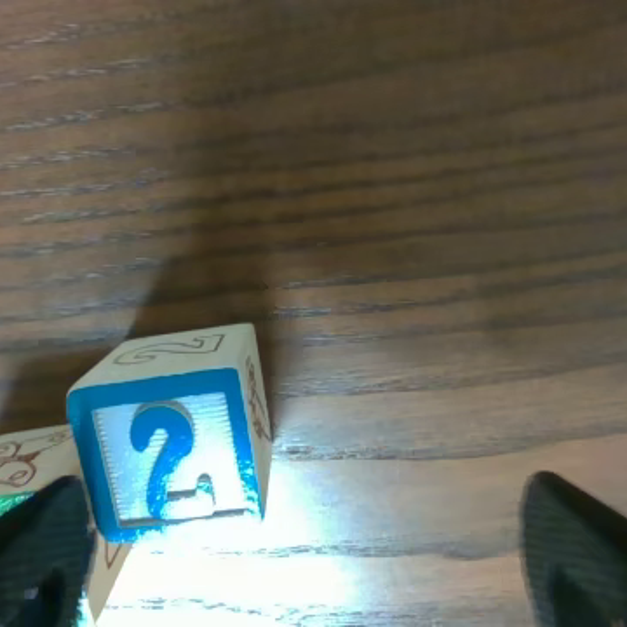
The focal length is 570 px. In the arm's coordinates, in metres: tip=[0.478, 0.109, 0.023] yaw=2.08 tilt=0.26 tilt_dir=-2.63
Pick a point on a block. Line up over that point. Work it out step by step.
Block: at (166, 406)
Spot straight below the gripper: (298, 442)
Error right in the picture ≈ -0.021 m
Error up in the picture ≈ 0.020 m
Picture right, in the arm's axes = (cos(yaw), sin(yaw)) = (cos(2.08), sin(2.08)) = (-0.487, 0.873)
Picture up, in the arm's axes = (-sin(yaw), cos(yaw)) = (-0.873, -0.487)
Move = error right × picture right + error up × picture up = -0.021 × (-0.487, 0.873) + 0.020 × (-0.873, -0.487) = (-0.007, -0.028) m
Goal = tip + move = (0.478, 0.109) + (-0.007, -0.028) = (0.471, 0.081) m
Length of the move = √((-0.007)² + (-0.028)²) = 0.029 m
Already lined up (within 0.02 m)? 0.029 ≥ 0.02, so no
